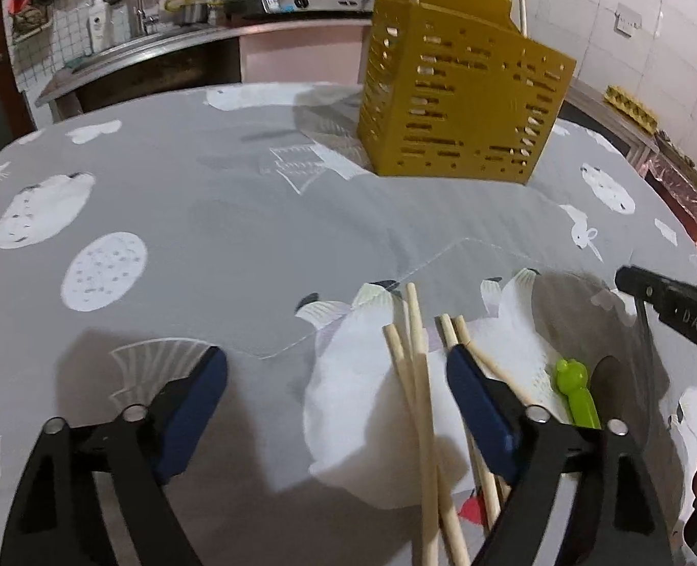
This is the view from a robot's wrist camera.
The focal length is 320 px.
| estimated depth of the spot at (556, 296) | 17.1 centimetres |
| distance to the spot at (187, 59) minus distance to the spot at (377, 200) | 47.3 centimetres |
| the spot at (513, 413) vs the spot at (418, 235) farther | The spot at (418, 235) |
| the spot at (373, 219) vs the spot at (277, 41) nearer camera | The spot at (373, 219) |
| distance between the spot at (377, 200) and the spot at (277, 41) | 95.1 centimetres |
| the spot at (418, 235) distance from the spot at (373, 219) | 2.9 centimetres |
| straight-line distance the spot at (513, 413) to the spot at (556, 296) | 13.5 centimetres |
